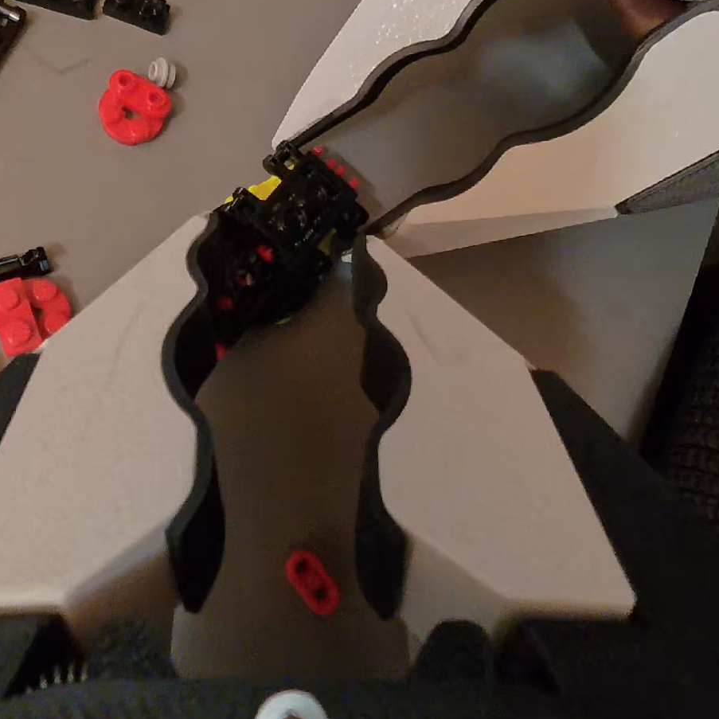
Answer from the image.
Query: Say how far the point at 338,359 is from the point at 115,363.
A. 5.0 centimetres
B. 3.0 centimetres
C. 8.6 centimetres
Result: C.
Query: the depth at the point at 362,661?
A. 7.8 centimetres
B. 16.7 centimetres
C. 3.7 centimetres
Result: B.
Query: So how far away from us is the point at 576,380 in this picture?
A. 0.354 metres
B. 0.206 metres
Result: B.
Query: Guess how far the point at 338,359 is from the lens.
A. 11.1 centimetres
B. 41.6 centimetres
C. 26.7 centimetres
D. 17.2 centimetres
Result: D.
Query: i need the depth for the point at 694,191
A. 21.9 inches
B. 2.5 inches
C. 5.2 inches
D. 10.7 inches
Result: C.
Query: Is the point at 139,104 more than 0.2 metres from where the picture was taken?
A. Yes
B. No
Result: B.
